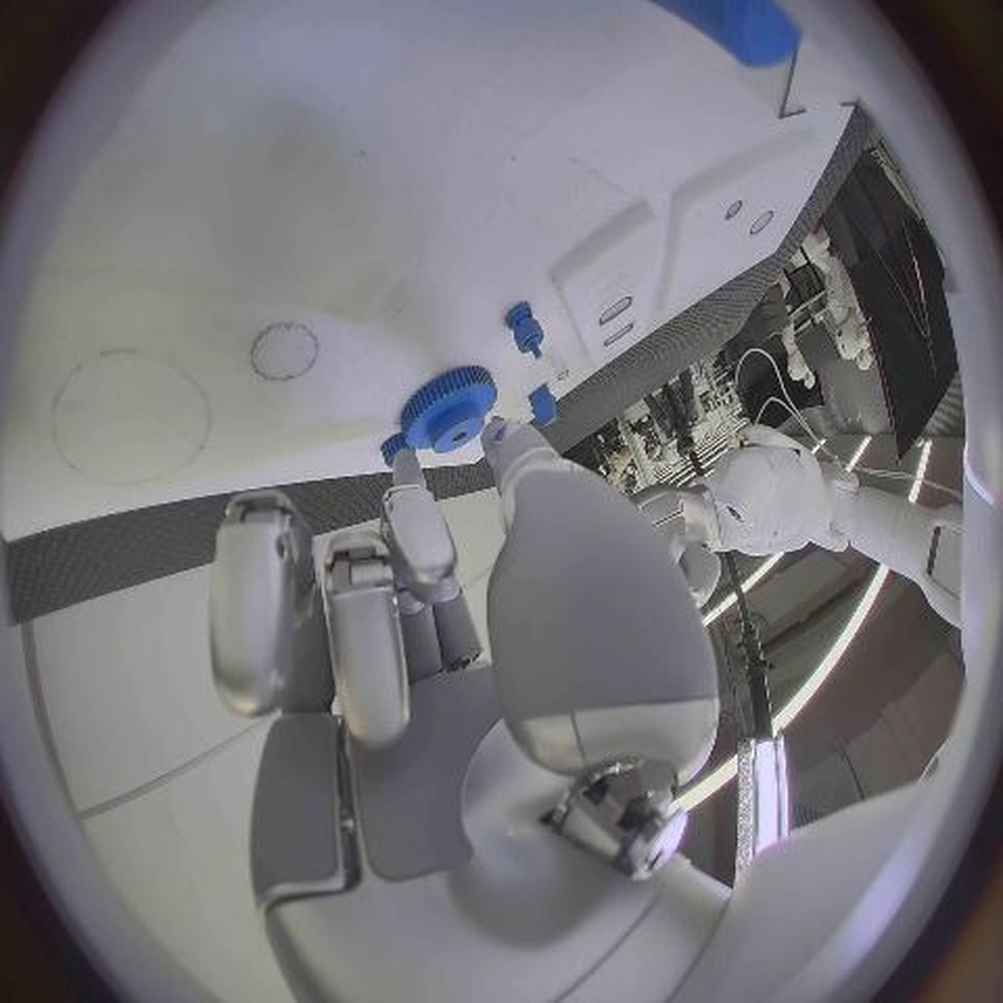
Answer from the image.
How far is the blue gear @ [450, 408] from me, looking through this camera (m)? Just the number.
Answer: 0.158
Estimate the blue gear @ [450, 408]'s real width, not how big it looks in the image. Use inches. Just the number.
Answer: 2.3
